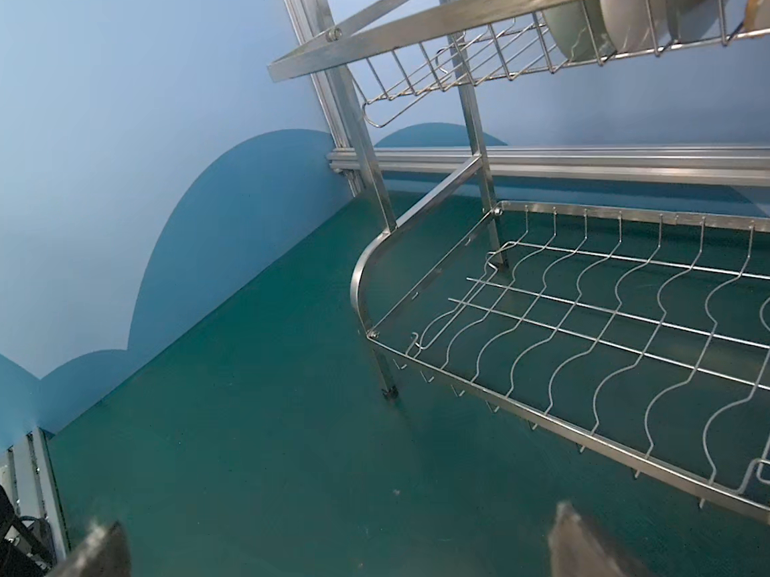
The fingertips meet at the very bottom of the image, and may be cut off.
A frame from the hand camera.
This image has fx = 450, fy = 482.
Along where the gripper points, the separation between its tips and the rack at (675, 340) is 280 millimetres.
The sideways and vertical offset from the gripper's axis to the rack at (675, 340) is 309 millimetres right and 128 millimetres down.
